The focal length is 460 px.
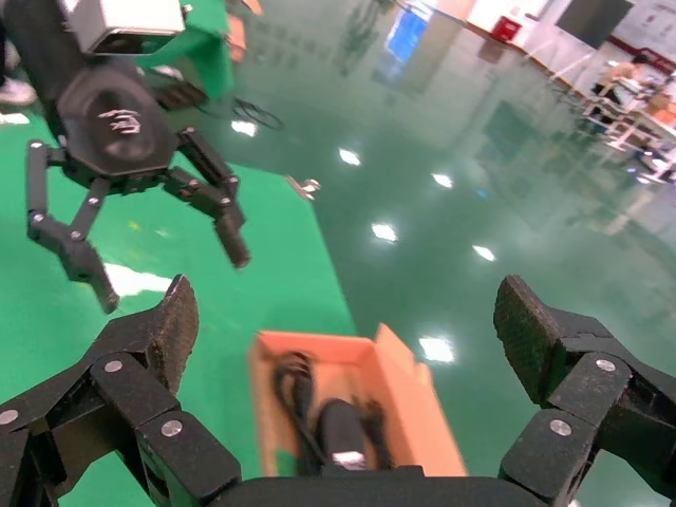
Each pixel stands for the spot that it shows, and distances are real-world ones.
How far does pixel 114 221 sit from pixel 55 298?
17.2 cm

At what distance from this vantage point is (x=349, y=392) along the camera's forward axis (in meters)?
0.64

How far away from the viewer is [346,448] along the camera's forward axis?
53.9 centimetres

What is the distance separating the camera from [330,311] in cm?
74.9

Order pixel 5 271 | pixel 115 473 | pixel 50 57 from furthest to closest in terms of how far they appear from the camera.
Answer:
1. pixel 5 271
2. pixel 115 473
3. pixel 50 57

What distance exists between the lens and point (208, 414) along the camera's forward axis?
0.53 m

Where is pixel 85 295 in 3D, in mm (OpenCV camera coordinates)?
(-324, 53, 570)

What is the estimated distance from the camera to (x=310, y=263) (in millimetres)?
821

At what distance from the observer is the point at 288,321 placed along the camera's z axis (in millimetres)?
692

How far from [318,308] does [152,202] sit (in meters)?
0.33

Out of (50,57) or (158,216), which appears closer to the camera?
(50,57)

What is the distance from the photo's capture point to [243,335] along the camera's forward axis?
24.97 inches

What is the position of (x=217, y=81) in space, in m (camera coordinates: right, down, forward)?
(-0.493, -0.696, 1.849)

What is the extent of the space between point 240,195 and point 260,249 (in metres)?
0.15

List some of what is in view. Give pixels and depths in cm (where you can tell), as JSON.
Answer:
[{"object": "mouse", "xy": [345, 428], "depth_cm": 56.6}, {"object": "cord", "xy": [290, 382]}, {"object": "box", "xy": [408, 393], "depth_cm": 67.4}]

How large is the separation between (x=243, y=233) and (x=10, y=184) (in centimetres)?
35.4

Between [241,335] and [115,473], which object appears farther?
[241,335]

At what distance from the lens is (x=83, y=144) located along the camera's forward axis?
0.29 metres
